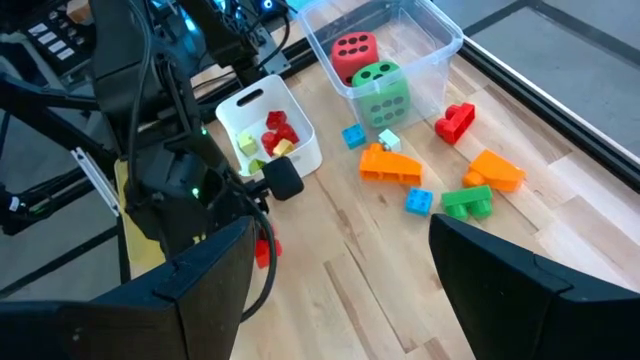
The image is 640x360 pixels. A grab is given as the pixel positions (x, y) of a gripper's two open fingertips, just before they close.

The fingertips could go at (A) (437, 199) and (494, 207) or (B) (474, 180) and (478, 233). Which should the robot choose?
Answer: A

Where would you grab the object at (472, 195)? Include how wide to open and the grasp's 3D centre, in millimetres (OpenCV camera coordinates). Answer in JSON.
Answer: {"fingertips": [[436, 214], [497, 202]], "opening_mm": 84, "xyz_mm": [210, 43, 457]}

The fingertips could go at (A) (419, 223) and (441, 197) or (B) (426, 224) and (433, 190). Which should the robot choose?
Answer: B

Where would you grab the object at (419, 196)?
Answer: [[405, 220], [431, 188]]

